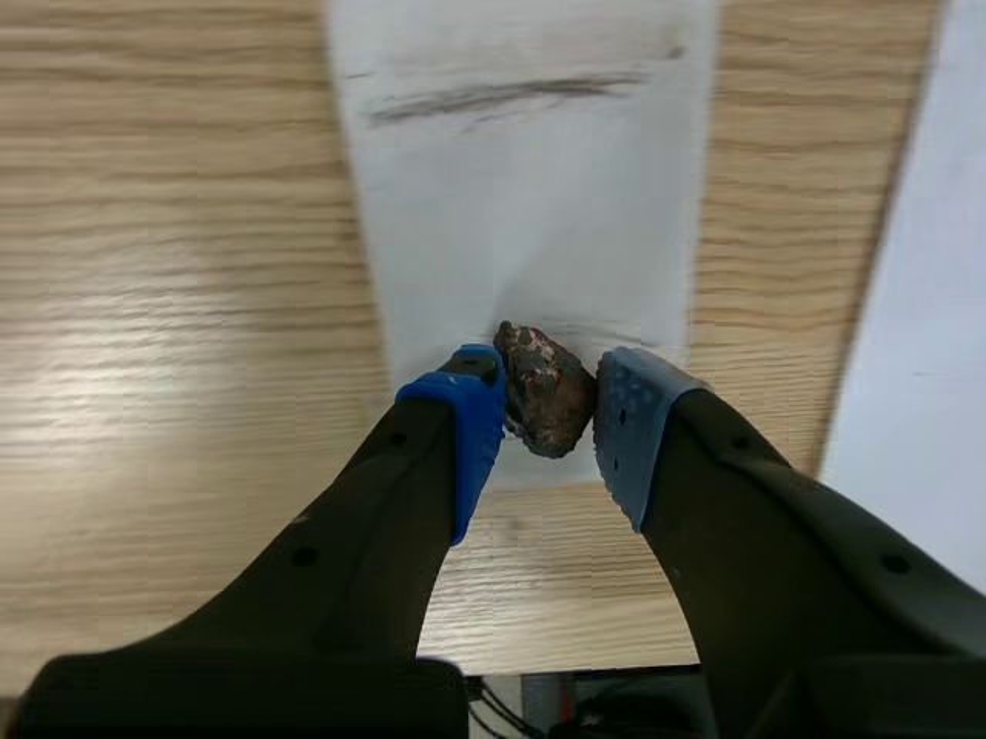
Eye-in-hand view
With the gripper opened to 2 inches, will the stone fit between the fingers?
yes
